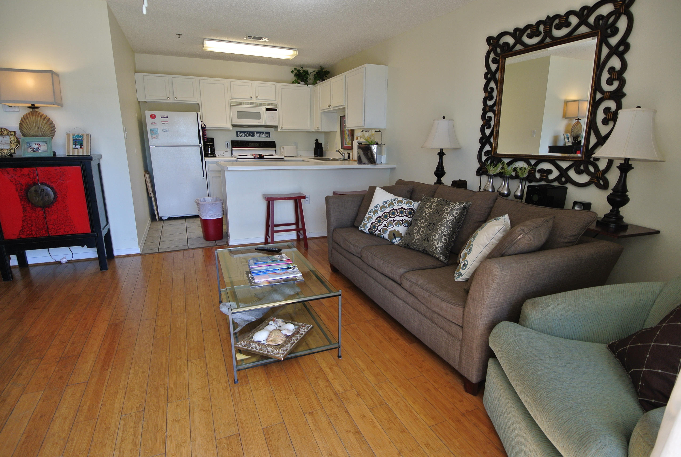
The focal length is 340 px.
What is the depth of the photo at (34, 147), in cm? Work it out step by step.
Opposite edges: (20, 146), (51, 146)
Physical size ≈ 26.4 cm
Apparent size = 51 - 20 = 31 px
Distance = focal length × physical size / apparent size = 340 × 26.4 / 31 = 289.5 cm
